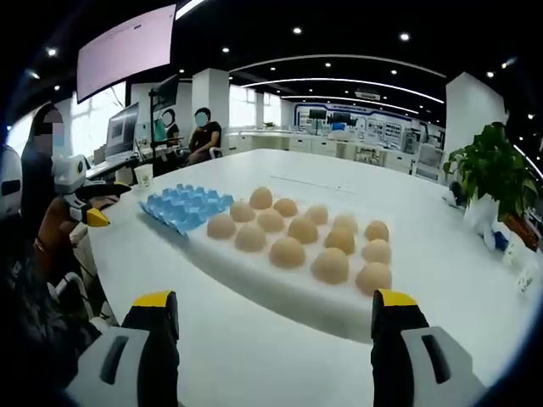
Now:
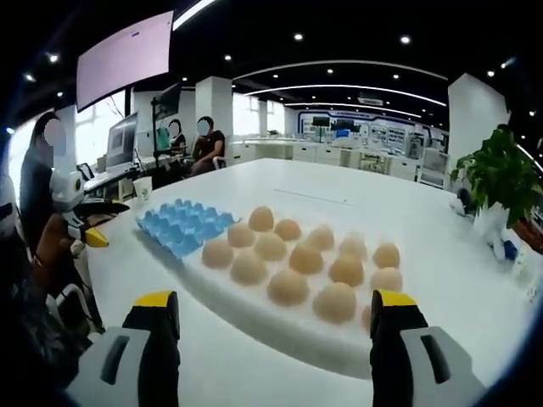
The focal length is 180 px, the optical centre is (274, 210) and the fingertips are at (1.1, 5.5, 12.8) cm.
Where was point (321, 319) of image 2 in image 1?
[318, 280]
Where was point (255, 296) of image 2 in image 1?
[257, 261]
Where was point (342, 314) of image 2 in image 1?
[337, 275]
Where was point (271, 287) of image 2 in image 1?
[272, 253]
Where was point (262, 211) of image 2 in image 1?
[262, 192]
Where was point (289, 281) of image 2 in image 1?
[288, 248]
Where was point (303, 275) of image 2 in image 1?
[300, 244]
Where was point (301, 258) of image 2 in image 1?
[298, 230]
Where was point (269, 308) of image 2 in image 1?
[270, 271]
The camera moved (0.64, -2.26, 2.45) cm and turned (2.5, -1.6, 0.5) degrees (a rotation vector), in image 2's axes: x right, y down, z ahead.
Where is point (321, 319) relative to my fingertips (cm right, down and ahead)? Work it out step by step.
In image 1: (318, 280)
Lens distortion: too large to triangulate
Depth ≈ 14.1 cm
Right of the camera ≈ 4.4 cm
Down from the camera ≈ 10.1 cm
From the fingertips = (right, down, depth) − fingertips = (4.4, 10.1, 14.1) − (1.1, 5.5, 12.8) = (3.3, 4.6, 1.3) cm
Would the fingertips close on that exact spot? no
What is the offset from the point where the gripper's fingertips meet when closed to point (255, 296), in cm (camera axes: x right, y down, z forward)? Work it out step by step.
In image 1: (257, 261)
Lens distortion: too large to triangulate
Depth ≈ 17.1 cm
Right of the camera ≈ -1.9 cm
Down from the camera ≈ 8.9 cm
From the fingertips = (right, down, depth) − fingertips = (-1.9, 8.9, 17.1) − (1.1, 5.5, 12.8) = (-3.0, 3.4, 4.3) cm
Would the fingertips close on that exact spot? no
